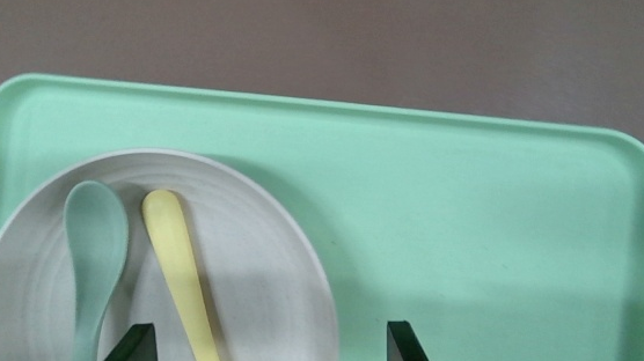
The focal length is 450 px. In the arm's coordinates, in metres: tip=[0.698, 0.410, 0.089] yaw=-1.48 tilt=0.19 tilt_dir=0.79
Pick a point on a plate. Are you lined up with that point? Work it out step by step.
Plate: at (266, 286)
Spot straight below the gripper: (299, 286)
Offset right in the image ≈ -0.019 m
Offset up in the image ≈ -0.001 m
Image right, in the arm's axes = (cos(yaw), sin(yaw)) = (cos(-1.48), sin(-1.48)) = (0.091, -0.996)
Image up, in the arm's axes = (-sin(yaw), cos(yaw)) = (0.996, 0.091)
Move = offset right × image right + offset up × image up = -0.019 × (0.091, -0.996) + (-0.001) × (0.996, 0.091) = (-0.003, 0.019) m
New position = tip + move = (0.698, 0.410) + (-0.003, 0.019) = (0.695, 0.429) m
Distance to move = √((-0.003)² + 0.019²) = 0.019 m
Lined up (within 0.02 m)? 0.019 < 0.02, so yes
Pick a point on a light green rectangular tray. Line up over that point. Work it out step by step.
Light green rectangular tray: at (509, 236)
Spot straight below the gripper: (299, 286)
Offset right in the image ≈ 0.112 m
Offset up in the image ≈ 0.026 m
Image right, in the arm's axes = (cos(yaw), sin(yaw)) = (cos(-1.48), sin(-1.48)) = (0.091, -0.996)
Image up, in the arm's axes = (-sin(yaw), cos(yaw)) = (0.996, 0.091)
Move = offset right × image right + offset up × image up = 0.112 × (0.091, -0.996) + 0.026 × (0.996, 0.091) = (0.036, -0.109) m
New position = tip + move = (0.698, 0.410) + (0.036, -0.109) = (0.734, 0.301) m
Distance to move = √(0.036² + (-0.109)²) = 0.115 m
Lined up to begin with (within 0.02 m)? 0.115 ≥ 0.02, so no
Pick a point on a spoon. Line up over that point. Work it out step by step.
Spoon: at (96, 225)
Spot straight below the gripper: (299, 286)
Offset right in the image ≈ -0.105 m
Offset up in the image ≈ 0.036 m
Image right, in the arm's axes = (cos(yaw), sin(yaw)) = (cos(-1.48), sin(-1.48)) = (0.091, -0.996)
Image up, in the arm's axes = (-sin(yaw), cos(yaw)) = (0.996, 0.091)
Move = offset right × image right + offset up × image up = -0.105 × (0.091, -0.996) + 0.036 × (0.996, 0.091) = (0.026, 0.108) m
New position = tip + move = (0.698, 0.410) + (0.026, 0.108) = (0.724, 0.518) m
Distance to move = √(0.026² + 0.108²) = 0.111 m
Lined up to begin with (within 0.02 m)? 0.111 ≥ 0.02, so no
